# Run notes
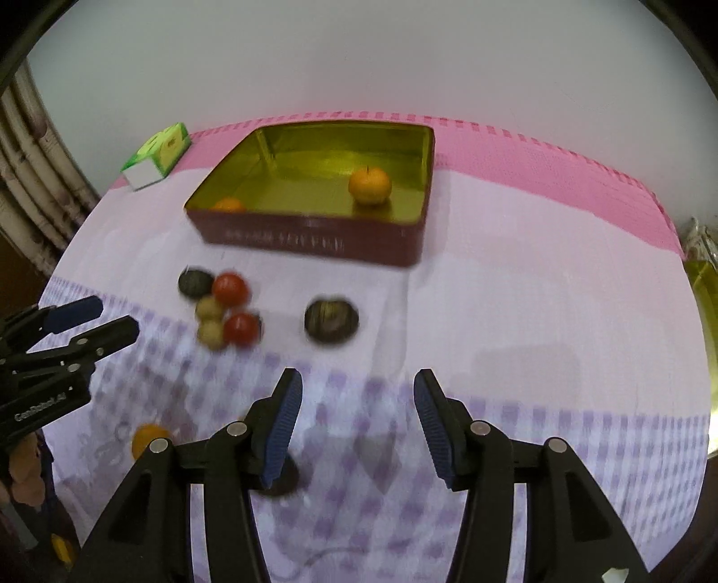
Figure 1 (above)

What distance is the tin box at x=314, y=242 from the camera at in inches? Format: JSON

{"estimate_in": 8.9}

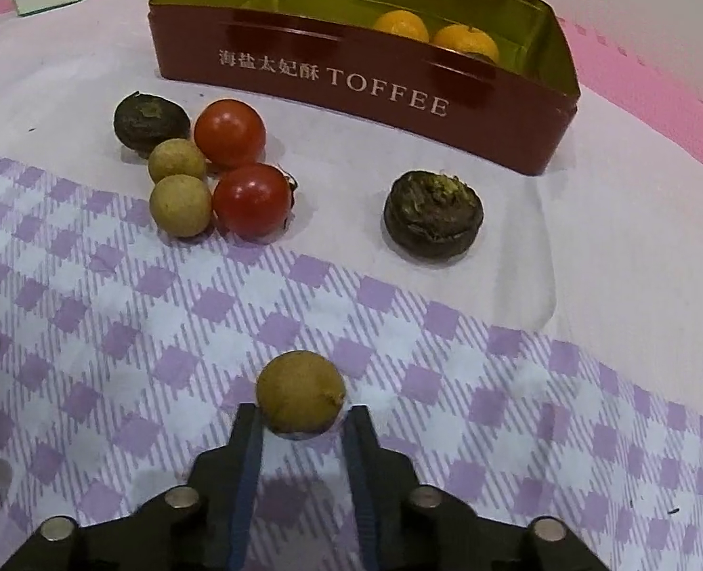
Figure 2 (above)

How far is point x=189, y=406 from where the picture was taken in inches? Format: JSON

{"estimate_in": 4.7}

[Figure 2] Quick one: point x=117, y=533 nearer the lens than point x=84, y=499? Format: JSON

{"estimate": true}

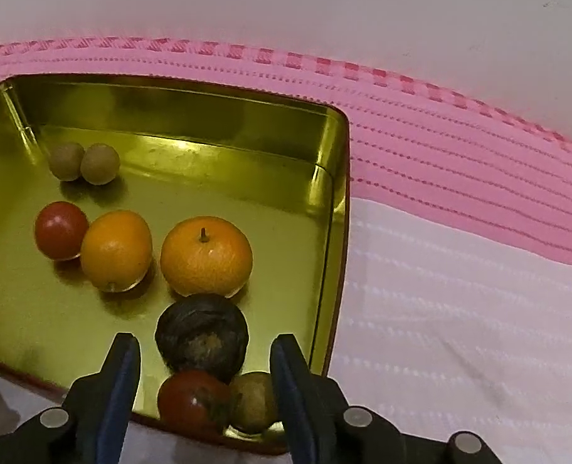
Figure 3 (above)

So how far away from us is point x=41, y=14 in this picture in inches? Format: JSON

{"estimate_in": 11.5}

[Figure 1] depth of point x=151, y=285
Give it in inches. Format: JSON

{"estimate_in": 9.7}

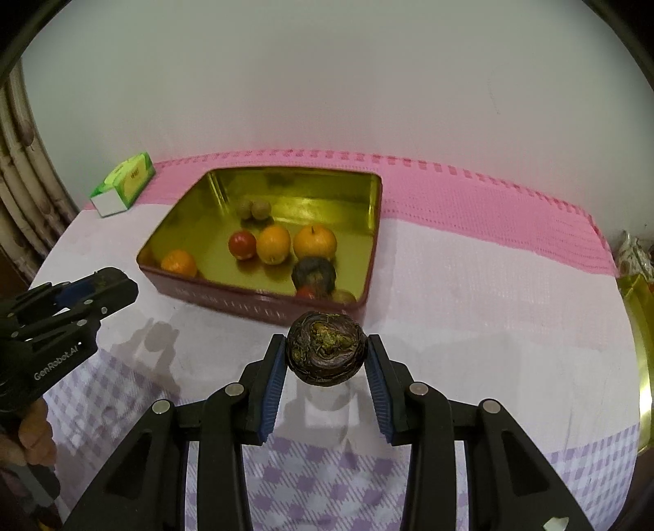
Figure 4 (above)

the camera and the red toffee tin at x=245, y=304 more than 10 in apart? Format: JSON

{"estimate": false}

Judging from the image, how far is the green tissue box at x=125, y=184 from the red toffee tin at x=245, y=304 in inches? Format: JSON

{"estimate_in": 15.5}

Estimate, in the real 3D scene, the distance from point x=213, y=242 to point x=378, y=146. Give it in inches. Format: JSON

{"estimate_in": 11.4}

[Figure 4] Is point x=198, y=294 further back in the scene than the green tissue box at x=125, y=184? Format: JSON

{"estimate": false}

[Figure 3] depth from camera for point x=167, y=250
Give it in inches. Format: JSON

{"estimate_in": 6.4}

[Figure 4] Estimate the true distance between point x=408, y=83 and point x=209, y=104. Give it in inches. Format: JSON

{"estimate_in": 13.4}

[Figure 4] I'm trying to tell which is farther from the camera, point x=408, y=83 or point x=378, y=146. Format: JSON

{"estimate": "point x=378, y=146"}

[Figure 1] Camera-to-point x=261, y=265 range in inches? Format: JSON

{"estimate_in": 9.5}

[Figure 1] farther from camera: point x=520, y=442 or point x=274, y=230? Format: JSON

{"estimate": "point x=274, y=230"}

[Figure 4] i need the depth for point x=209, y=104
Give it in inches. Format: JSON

{"estimate_in": 13.6}

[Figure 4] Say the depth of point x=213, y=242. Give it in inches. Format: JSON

{"estimate_in": 11.0}

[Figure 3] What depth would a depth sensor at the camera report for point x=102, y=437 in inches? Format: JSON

{"estimate_in": 2.6}

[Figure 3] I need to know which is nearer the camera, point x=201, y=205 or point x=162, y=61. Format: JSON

{"estimate": "point x=201, y=205"}

